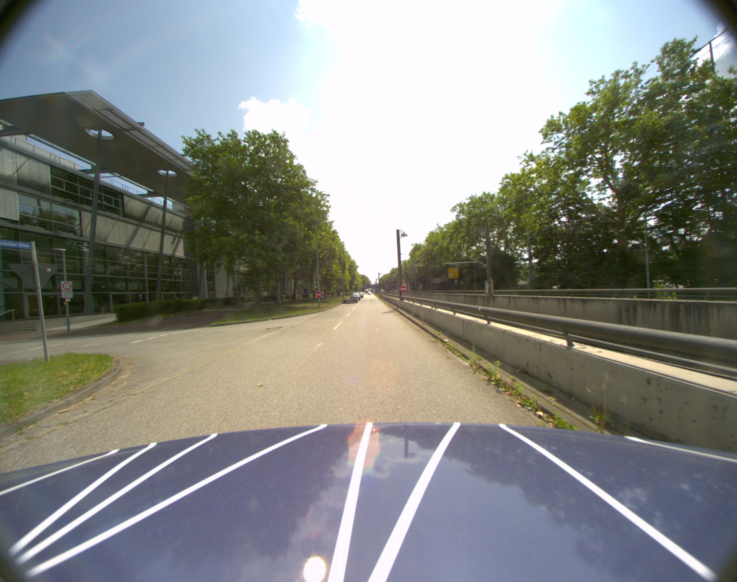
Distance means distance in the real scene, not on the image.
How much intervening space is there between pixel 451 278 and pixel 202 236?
187 feet

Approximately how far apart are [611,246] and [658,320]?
21.4 m

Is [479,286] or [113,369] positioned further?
[479,286]

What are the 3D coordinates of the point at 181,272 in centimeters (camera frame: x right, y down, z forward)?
(-3430, -390, 4711)

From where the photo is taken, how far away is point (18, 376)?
19.9ft

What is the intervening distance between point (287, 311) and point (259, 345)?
48.9 feet

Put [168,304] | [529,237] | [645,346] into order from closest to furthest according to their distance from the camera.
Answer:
[645,346]
[168,304]
[529,237]

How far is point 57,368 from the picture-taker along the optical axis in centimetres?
657

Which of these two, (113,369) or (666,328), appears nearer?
(113,369)

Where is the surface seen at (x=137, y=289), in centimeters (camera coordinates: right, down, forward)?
(-3858, -71, 4288)

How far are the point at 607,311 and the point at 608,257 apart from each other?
1723 cm

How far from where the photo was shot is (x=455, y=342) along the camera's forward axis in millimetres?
7570

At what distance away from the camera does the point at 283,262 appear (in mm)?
22035

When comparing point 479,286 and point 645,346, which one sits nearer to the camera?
point 645,346

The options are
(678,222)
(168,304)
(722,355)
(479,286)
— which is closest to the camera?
(722,355)

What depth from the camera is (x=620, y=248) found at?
21.8 m

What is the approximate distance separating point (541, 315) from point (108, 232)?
46.6 metres

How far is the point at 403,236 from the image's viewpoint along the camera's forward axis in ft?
73.6

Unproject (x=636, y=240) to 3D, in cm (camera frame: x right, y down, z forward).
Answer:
(2301, -459, 2232)

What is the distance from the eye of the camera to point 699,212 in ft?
51.0

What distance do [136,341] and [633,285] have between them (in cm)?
3299

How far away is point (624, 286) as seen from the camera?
69.5 feet

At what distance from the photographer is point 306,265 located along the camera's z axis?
87.3ft
